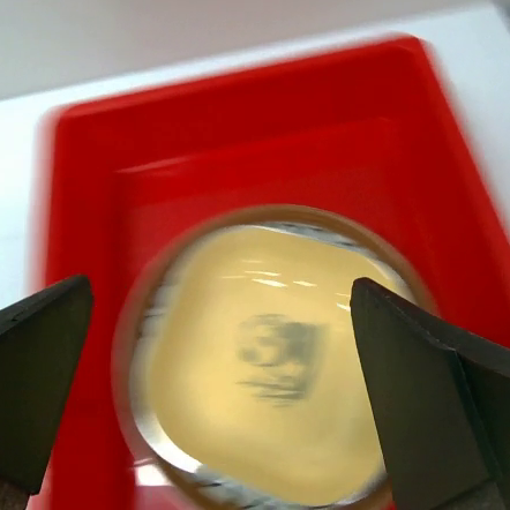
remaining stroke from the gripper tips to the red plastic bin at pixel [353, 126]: 9.2 inches
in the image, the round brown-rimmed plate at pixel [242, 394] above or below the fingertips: below
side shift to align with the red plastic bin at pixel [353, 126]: right by 4.1 inches
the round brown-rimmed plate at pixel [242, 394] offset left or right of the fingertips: right by 0.4 inches
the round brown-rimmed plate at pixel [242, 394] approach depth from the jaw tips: 0.6 inches
